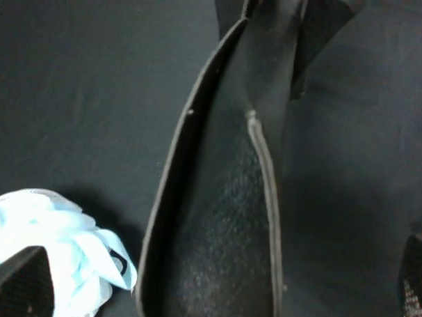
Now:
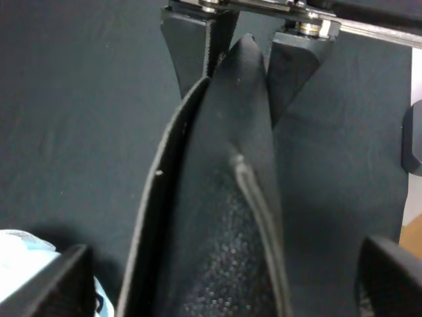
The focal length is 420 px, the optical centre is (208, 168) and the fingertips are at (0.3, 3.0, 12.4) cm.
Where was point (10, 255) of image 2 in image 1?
[37, 213]
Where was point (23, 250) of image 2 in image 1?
[50, 209]
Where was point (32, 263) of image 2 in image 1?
[58, 222]
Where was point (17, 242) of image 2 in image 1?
[44, 201]
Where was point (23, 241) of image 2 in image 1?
[51, 201]
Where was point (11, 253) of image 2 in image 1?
[39, 211]
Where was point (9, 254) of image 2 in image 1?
[37, 212]
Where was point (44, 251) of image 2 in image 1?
[71, 213]
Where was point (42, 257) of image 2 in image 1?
[69, 218]
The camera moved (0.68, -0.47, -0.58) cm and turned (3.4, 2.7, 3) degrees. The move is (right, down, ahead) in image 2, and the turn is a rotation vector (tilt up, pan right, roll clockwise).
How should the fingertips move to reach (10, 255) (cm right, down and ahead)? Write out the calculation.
Same point in image 1: (37, 213)
Lens distortion: small
Corrected for the turn = (37, 213) rotated by (-3.4, -2.7, -3) degrees = (15, 249)
Parallax in y = 249 − 255 = -6 px, too small to triangulate
Estimated depth ≈ 32.9 cm
Right of the camera ≈ -15.3 cm
Down from the camera ≈ 6.7 cm
Offset = (right, down, depth) − fingertips = (-15.3, 6.7, 32.9) − (0.3, 3.0, 12.4) = (-15.6, 3.7, 20.5) cm
Between the fingers? no
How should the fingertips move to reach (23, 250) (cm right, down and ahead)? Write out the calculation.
Same point in image 1: (50, 209)
Lens distortion: small
Corrected for the turn = (50, 209) rotated by (-3.4, -2.7, -3) degrees = (29, 244)
Parallax in x = 29 − 23 = 6 px, too small to triangulate
Estimated depth ≈ 33.5 cm
Right of the camera ≈ -14.6 cm
Down from the camera ≈ 6.4 cm
Offset = (right, down, depth) − fingertips = (-14.6, 6.4, 33.5) − (0.3, 3.0, 12.4) = (-14.9, 3.4, 21.1) cm
Between the fingers? no
